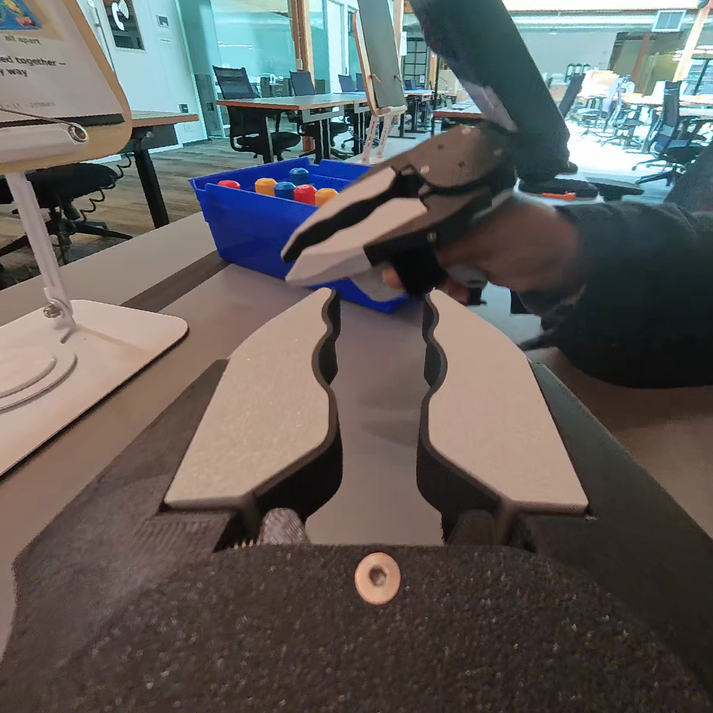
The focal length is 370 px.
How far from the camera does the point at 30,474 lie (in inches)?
9.76

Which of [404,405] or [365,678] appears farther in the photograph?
[404,405]

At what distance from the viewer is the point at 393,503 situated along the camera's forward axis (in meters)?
0.223

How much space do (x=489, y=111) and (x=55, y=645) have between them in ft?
0.797

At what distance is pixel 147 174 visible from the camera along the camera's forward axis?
7.005 ft

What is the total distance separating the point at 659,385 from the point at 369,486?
0.811 ft

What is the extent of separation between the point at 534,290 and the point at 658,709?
0.808 feet

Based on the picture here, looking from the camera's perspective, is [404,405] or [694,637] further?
[404,405]

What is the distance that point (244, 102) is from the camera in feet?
9.225

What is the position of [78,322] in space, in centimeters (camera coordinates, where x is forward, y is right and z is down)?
(37.5, -26.3, -3.6)

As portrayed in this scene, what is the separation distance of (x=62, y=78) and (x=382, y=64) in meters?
0.974

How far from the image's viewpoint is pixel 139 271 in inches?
18.70

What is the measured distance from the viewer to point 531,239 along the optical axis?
224mm

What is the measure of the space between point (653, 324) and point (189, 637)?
0.327m

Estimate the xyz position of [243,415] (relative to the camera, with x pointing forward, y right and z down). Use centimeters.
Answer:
(8.0, -2.3, 1.1)

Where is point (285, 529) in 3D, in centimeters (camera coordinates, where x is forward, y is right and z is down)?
(6.1, -1.0, 2.6)

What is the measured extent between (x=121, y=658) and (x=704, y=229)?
0.340m

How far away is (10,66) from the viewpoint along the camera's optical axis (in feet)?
0.812

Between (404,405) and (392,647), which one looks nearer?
(392,647)

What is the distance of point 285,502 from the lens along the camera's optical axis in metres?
0.070

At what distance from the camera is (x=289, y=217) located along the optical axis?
14.85 inches
